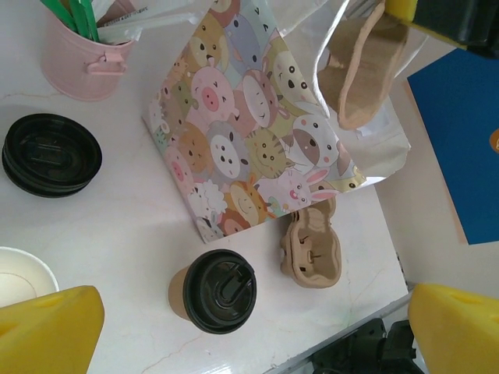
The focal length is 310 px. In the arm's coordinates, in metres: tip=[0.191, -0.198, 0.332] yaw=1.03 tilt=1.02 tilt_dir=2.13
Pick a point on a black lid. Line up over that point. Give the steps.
Black lid: at (221, 280)
Going straight down, the gripper lands at: (83, 315)
Offset right in the picture ~ 0.110 m
Offset up in the picture ~ 0.033 m
Picture right, in the arm's axes = (cos(yaw), sin(yaw)) = (cos(1.03), sin(1.03)) = (0.515, 0.857)
Picture up, in the arm's axes = (-sin(yaw), cos(yaw)) = (-0.857, 0.515)
Move = offset right * picture right + offset up * picture up = 0.110 * (0.515, 0.857) + 0.033 * (-0.857, 0.515) = (0.028, 0.111) m
Target = tip + move = (0.191, -0.198) + (0.028, 0.111) = (0.219, -0.087) m
Distance to move = sqrt(0.028**2 + 0.111**2) = 0.114 m
Lined up before moving (within 0.02 m)? 0.114 >= 0.02, so no
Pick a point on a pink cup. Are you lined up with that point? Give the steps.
Pink cup: at (83, 68)
Going straight down, the gripper lands at: (83, 315)
Offset right in the picture ~ -0.060 m
Offset up in the picture ~ 0.260 m
Picture right, in the arm's axes = (cos(yaw), sin(yaw)) = (cos(1.03), sin(1.03)) = (0.515, 0.857)
Picture up, in the arm's axes = (-sin(yaw), cos(yaw)) = (-0.857, 0.515)
Move = offset right * picture right + offset up * picture up = -0.060 * (0.515, 0.857) + 0.260 * (-0.857, 0.515) = (-0.254, 0.082) m
Target = tip + move = (0.191, -0.198) + (-0.254, 0.082) = (-0.063, -0.116) m
Distance to move = sqrt((-0.254)**2 + 0.082**2) = 0.267 m
Lined up (within 0.02 m)? 0.267 >= 0.02, so no
